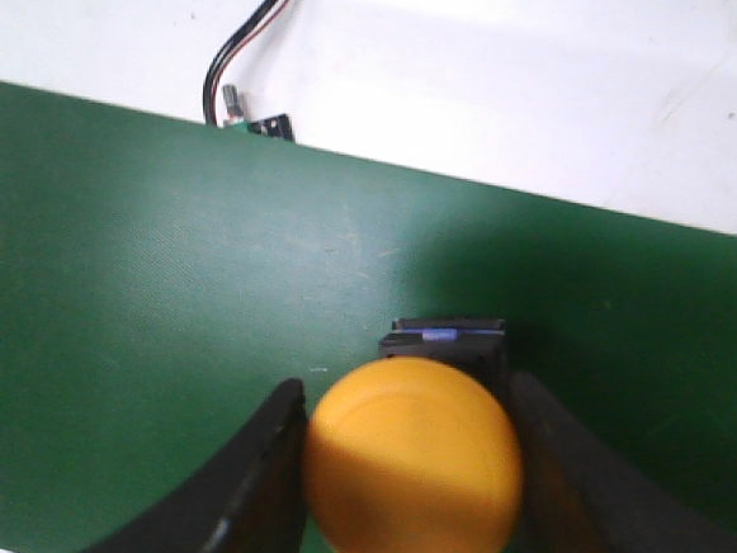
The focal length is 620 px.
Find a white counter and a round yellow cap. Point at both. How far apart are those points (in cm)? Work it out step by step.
White counter: pixel (571, 67), depth ≈ 26.1 cm
Round yellow cap: pixel (412, 467), depth ≈ 9.7 cm
Offset in the image plane ≈ 13.0 cm
Depth offset = 26.1 − 9.7 = 16.4 cm
Total distance = √(offset in the image plane² + depth offset²) = √(13.0² + 16.4²) = 20.9 cm
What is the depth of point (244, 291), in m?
0.20
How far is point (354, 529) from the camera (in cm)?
9.7
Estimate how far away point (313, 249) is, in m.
0.20
